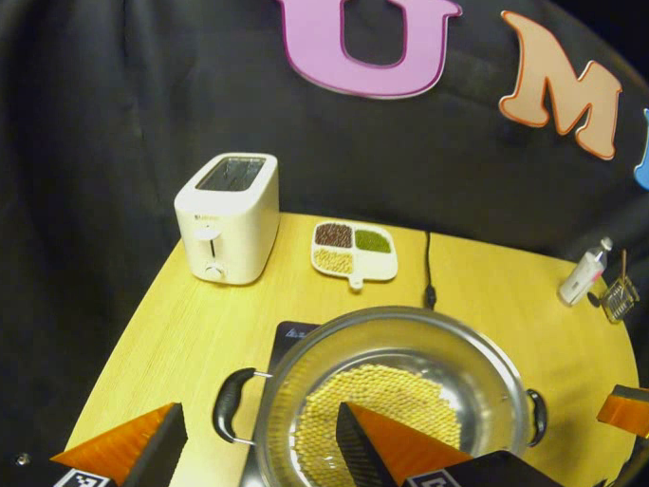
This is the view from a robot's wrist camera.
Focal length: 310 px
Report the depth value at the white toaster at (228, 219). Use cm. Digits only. 37.4
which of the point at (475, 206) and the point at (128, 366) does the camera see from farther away point at (475, 206)
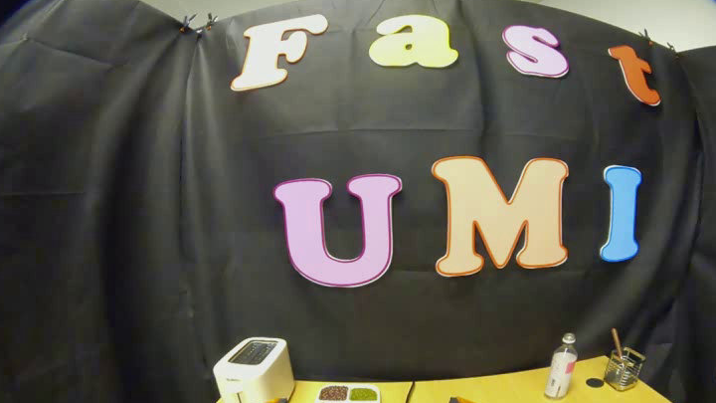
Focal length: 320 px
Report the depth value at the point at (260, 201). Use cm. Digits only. 82.9
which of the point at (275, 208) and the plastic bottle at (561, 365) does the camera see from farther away point at (275, 208)
